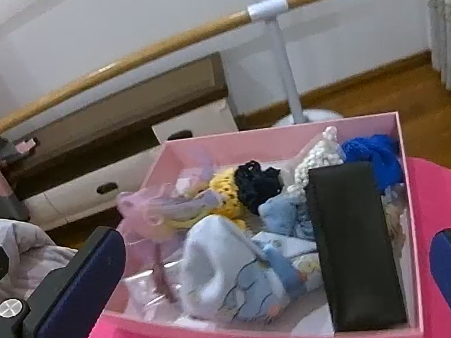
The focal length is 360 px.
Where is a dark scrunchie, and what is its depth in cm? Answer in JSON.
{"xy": [259, 184], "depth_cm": 38.4}
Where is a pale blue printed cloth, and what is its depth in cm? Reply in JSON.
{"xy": [233, 278], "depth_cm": 27.4}
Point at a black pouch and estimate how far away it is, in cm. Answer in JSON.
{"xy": [357, 249], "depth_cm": 28.8}
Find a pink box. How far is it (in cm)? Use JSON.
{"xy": [280, 337], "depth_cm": 24.1}
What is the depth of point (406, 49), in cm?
203.0
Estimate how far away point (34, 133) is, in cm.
160.4
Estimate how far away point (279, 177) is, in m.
0.40
